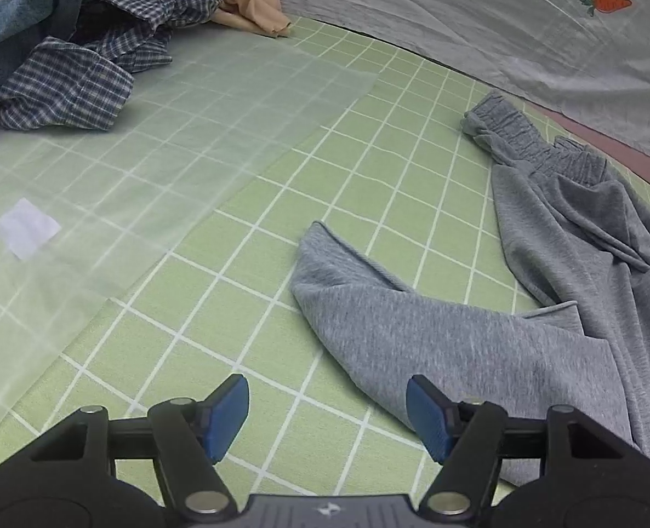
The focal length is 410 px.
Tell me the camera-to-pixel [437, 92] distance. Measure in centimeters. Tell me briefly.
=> Pixel [437, 92] has a depth from the camera of 45.9 cm.
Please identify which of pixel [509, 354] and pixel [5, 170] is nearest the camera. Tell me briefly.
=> Of pixel [509, 354] and pixel [5, 170], the lower depth value goes to pixel [509, 354].
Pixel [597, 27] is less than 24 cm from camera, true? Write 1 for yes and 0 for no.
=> 0
